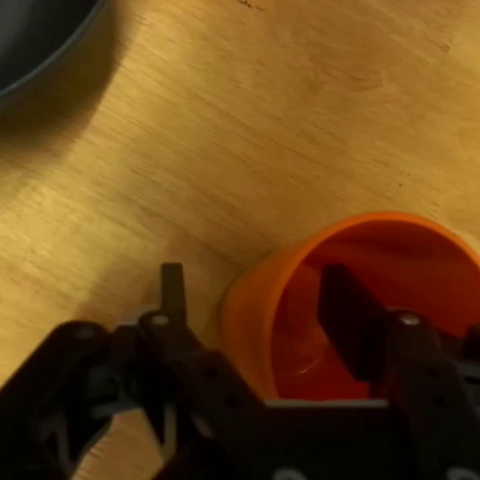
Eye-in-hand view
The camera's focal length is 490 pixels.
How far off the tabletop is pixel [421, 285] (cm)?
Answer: 6.1 centimeters
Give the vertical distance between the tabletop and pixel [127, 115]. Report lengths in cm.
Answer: 0.0 centimeters
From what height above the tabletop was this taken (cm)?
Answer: 21.7 centimeters
